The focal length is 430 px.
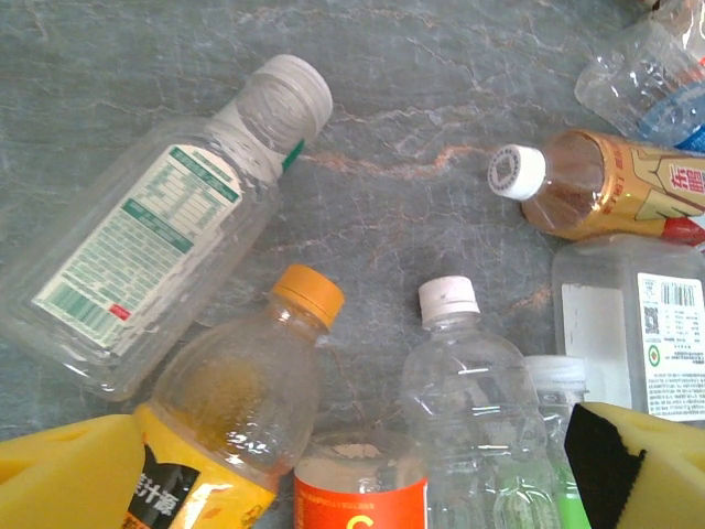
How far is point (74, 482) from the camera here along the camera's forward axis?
75 mm

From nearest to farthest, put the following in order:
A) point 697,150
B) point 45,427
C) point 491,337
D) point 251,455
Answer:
point 251,455, point 45,427, point 491,337, point 697,150

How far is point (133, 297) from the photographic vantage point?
0.468 feet

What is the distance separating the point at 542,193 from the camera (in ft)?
0.851

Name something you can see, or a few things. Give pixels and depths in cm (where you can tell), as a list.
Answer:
- white-capped clear bottle (463, 375)
- orange-labelled bottle (358, 496): 16.1 cm
- orange-capped bottle (237, 408): 15.6 cm

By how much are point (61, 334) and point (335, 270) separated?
134 millimetres

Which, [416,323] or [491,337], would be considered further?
[416,323]

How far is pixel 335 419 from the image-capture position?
8.79 inches

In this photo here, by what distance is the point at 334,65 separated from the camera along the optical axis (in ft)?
0.848

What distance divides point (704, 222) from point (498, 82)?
161 millimetres

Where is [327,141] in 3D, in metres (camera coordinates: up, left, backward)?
(0.071, 0.011, -0.248)

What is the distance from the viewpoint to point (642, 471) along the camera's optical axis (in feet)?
0.226

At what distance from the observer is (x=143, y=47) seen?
21.8 centimetres

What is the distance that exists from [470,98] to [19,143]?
0.854ft

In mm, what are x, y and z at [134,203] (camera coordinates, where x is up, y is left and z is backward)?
(21, 73, -149)

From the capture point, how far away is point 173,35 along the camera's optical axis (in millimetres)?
225

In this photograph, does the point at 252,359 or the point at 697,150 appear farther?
the point at 697,150

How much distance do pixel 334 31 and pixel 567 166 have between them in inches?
6.35
